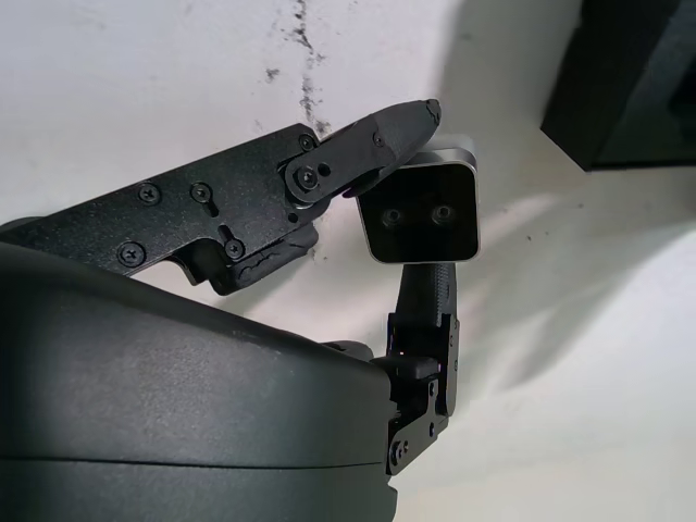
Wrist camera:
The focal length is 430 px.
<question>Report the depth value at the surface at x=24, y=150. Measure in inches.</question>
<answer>From where the picture was taken, the surface at x=24, y=150 is about 6.4 inches away.</answer>
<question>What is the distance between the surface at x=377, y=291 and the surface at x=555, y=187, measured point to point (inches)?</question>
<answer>As the crow flies, the surface at x=377, y=291 to the surface at x=555, y=187 is 4.6 inches.</answer>
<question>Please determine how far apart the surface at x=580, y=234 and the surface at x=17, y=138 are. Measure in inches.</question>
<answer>The distance from the surface at x=580, y=234 to the surface at x=17, y=138 is 11.2 inches.</answer>
